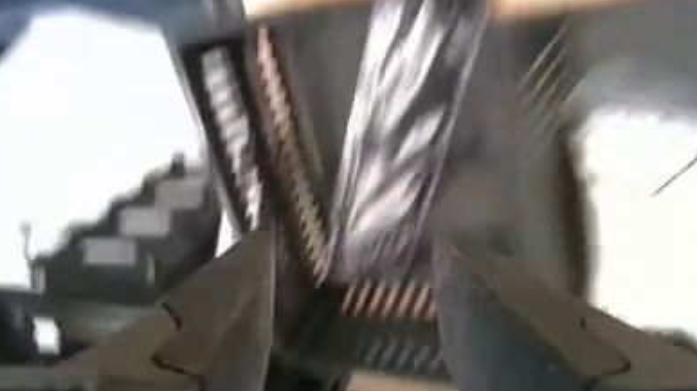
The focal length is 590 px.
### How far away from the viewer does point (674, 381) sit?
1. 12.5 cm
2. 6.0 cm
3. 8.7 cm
2.

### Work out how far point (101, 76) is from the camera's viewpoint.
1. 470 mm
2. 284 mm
1.

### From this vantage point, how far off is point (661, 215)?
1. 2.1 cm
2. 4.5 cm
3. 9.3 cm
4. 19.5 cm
4.

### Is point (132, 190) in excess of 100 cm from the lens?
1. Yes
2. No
2.

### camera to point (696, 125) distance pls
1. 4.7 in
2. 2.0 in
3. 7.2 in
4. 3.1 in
3.

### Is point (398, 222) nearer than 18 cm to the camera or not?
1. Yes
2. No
2.

